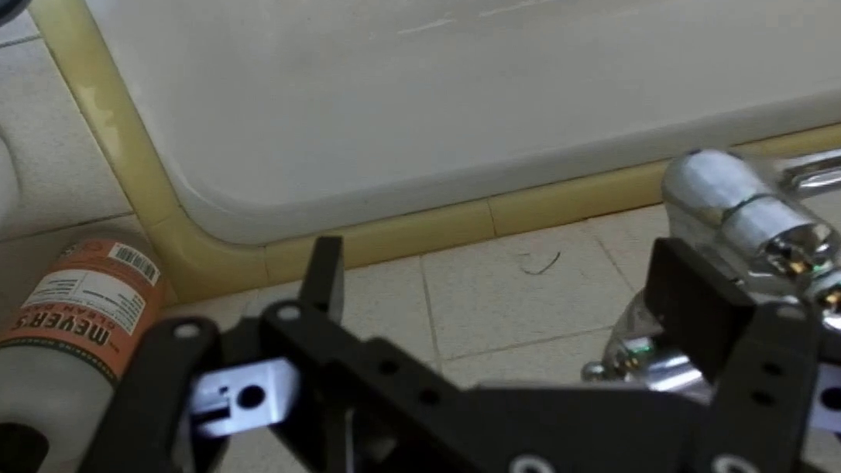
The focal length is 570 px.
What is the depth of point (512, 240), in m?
0.363
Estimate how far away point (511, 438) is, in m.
0.073
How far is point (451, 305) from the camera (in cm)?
32.3
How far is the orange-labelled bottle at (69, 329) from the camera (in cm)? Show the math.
Real size ~ 11.2 cm
Edge pixels: (20, 422), (118, 238)
Size in pixels = sqrt((118 - 20)**2 + (422 - 238)**2) = 208 px
Depth = focal length * real size / size in pixels = 570 * 11.2 / 208 = 30.7 cm
